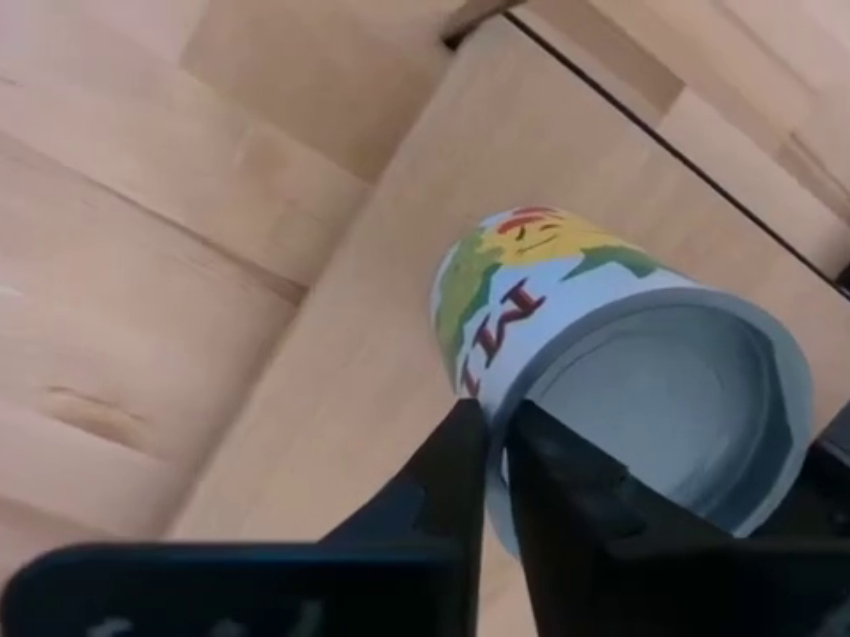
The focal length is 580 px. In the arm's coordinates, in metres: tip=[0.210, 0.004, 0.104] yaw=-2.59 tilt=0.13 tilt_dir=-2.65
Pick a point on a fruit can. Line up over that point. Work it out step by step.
Fruit can: pixel (627, 399)
Spot straight below the gripper: (436, 261)
Gap right in the picture ≈ 0.027 m
Gap up in the picture ≈ 0.000 m
Picture right, in the arm's axes = (cos(yaw), sin(yaw)) = (cos(-2.59), sin(-2.59)) = (-0.852, -0.524)
Picture up, in the arm's axes = (-sin(yaw), cos(yaw)) = (0.524, -0.852)
Move = gap right * picture right + gap up * picture up = 0.027 * (-0.852, -0.524) + 0.000 * (0.524, -0.852) = (-0.023, -0.014) m
Goal = tip + move = (0.210, 0.004) + (-0.023, -0.014) = (0.187, -0.010) m
Distance to move = sqrt((-0.023)^2 + (-0.014)^2) = 0.027 m
Already lined up (within 0.02 m)? 0.027 >= 0.02, so no
